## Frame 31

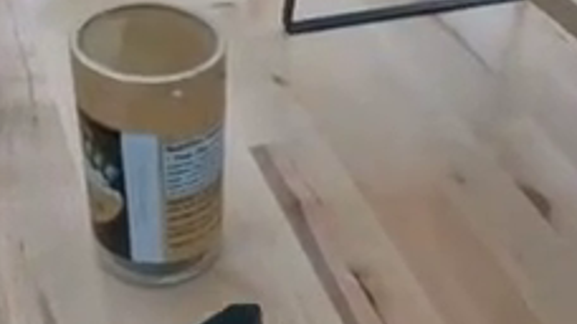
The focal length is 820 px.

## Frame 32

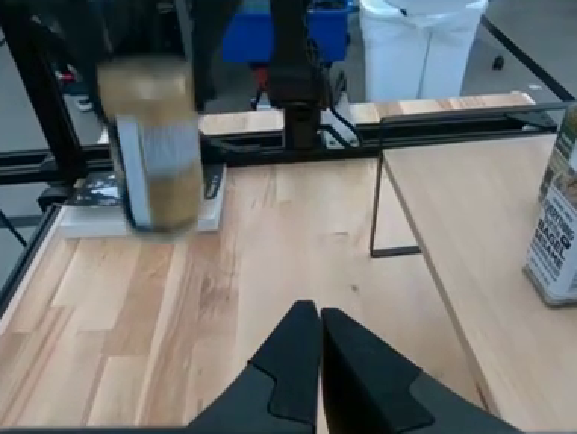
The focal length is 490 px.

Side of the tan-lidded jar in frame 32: left.
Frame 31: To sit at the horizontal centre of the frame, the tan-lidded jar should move right.
